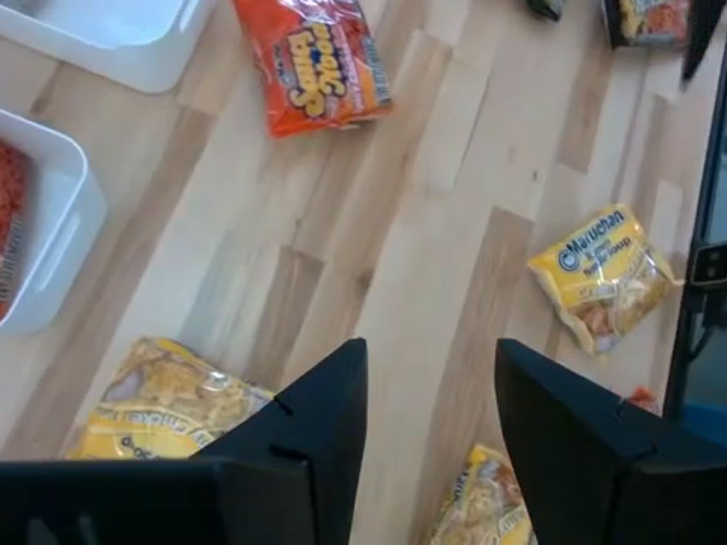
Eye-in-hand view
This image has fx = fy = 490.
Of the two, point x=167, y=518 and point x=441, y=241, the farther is point x=441, y=241.
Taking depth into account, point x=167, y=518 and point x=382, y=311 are 0.396 m apart.
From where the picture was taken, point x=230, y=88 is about 0.443 m away.
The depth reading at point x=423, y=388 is 0.424 m.
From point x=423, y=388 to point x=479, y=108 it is 0.284 m.
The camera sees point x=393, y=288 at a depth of 0.437 m.
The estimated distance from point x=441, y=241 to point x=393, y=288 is 0.066 m.
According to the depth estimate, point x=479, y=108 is 0.494 m from the camera.
